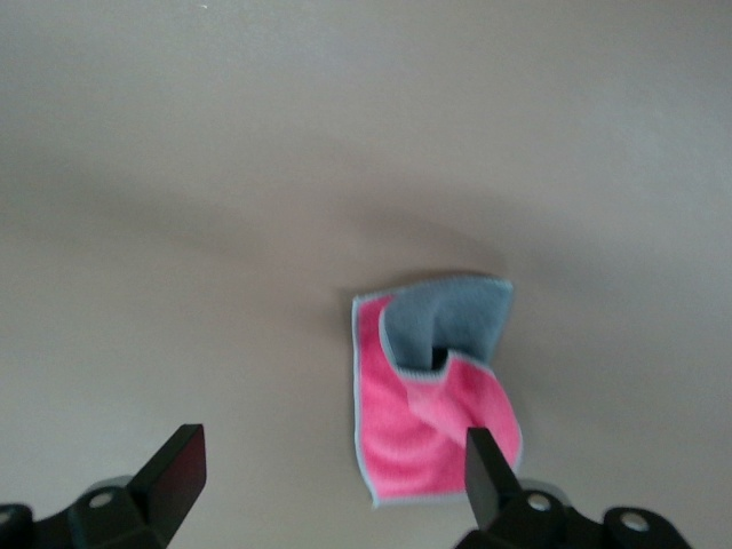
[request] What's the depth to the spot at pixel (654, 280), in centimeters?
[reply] 34.2 centimeters.
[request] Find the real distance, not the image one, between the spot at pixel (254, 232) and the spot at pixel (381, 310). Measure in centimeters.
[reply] 11.5 centimeters.
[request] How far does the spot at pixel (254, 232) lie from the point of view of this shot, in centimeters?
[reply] 34.0 centimeters.
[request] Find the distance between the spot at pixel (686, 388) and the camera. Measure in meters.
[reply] 0.376 meters.
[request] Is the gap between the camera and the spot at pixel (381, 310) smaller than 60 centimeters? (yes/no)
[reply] Yes.
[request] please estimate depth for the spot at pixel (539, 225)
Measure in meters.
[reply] 0.330 meters.
